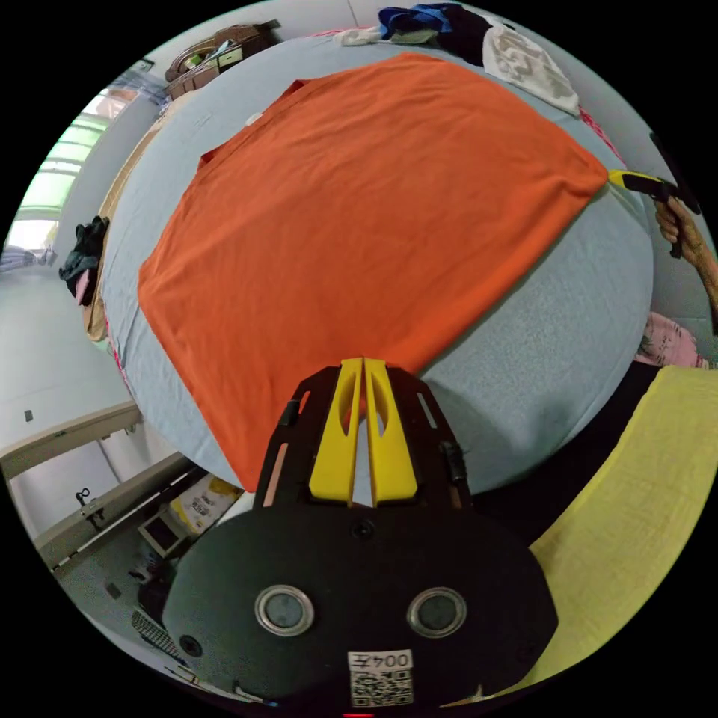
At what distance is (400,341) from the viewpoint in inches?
7.99

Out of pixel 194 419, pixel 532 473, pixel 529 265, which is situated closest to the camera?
pixel 529 265

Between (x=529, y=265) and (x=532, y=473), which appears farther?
(x=532, y=473)

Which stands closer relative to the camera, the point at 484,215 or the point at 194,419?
the point at 484,215

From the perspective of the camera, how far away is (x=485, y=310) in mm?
192

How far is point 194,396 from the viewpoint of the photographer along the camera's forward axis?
23.0cm

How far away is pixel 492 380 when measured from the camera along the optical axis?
0.201 meters

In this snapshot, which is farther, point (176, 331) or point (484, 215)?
point (176, 331)

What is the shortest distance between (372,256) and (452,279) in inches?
3.31

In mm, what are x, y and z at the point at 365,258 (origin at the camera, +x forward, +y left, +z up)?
(200, -2, 110)

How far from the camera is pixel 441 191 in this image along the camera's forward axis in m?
0.182

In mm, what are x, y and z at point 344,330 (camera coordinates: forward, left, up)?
(208, 19, 36)

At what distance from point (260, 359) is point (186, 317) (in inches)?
5.70

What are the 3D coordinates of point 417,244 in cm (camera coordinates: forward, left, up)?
(19.3, -5.6, 12.5)

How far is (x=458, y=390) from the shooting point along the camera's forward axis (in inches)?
8.13

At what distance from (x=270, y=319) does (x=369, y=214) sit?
0.158 metres

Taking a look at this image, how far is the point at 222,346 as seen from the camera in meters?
0.223

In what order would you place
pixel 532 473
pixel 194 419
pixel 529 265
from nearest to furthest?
1. pixel 529 265
2. pixel 532 473
3. pixel 194 419

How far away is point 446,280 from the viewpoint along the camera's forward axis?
7.62 inches

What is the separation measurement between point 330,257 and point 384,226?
6.6 cm

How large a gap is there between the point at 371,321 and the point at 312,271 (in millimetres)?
84

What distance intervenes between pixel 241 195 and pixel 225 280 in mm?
134

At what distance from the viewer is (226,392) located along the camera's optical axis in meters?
0.224
